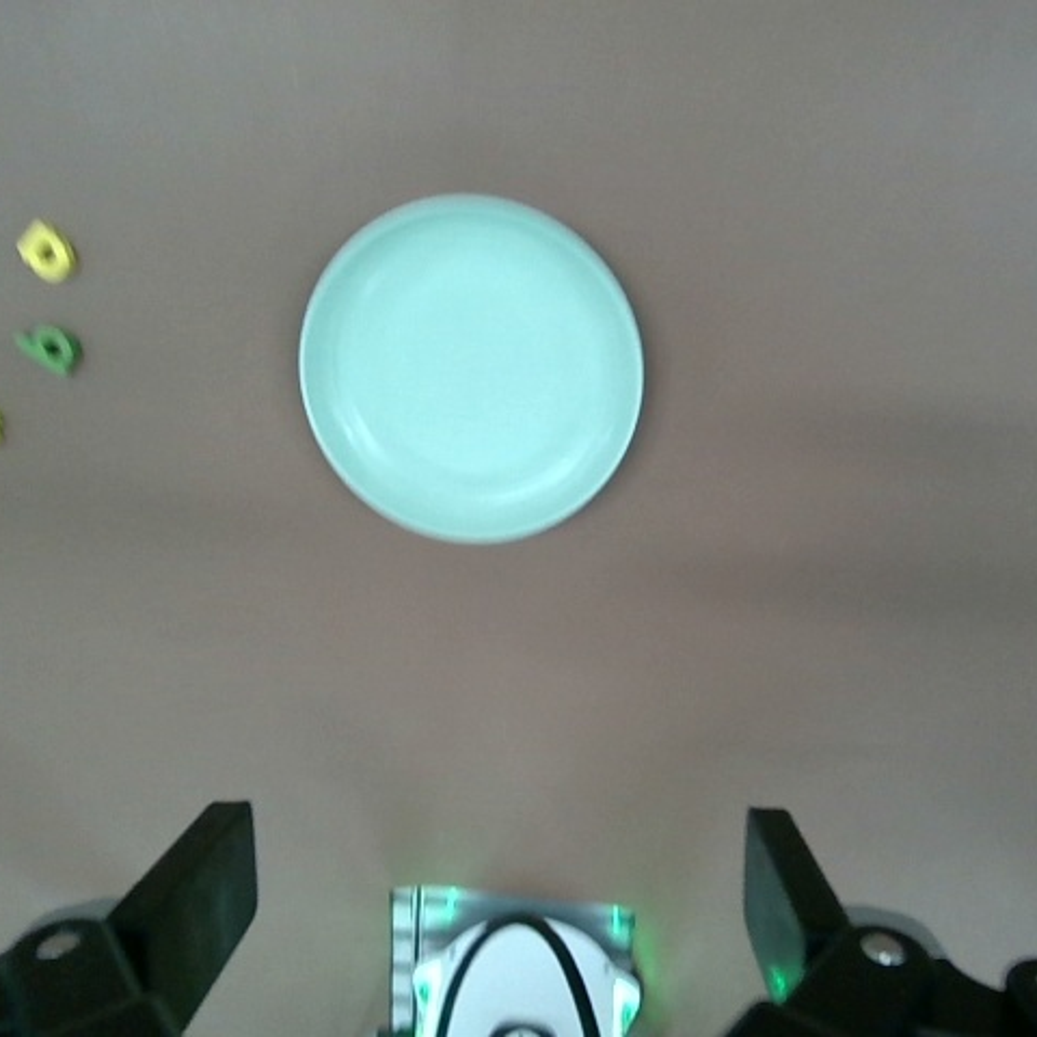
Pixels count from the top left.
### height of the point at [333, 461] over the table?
approximately 2.0cm

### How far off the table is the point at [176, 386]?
approximately 0.0cm

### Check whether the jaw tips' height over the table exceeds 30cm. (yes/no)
yes

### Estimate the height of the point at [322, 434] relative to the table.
approximately 2.0cm

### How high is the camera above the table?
approximately 49.9cm

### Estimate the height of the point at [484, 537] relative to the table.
approximately 2.0cm

